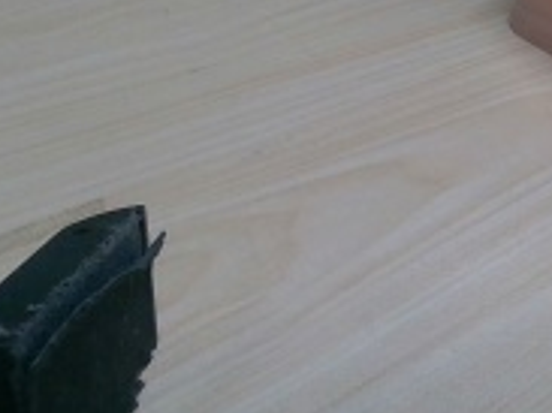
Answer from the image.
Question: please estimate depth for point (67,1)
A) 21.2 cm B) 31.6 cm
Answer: B) 31.6 cm

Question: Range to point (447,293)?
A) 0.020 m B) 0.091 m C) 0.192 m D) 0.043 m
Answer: C) 0.192 m

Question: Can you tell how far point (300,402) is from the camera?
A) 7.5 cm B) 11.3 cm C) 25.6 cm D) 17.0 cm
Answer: D) 17.0 cm

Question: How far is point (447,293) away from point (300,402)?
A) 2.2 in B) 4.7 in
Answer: A) 2.2 in

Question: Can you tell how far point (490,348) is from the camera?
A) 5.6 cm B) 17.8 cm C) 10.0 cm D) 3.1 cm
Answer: B) 17.8 cm

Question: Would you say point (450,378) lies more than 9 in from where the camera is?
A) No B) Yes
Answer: A) No

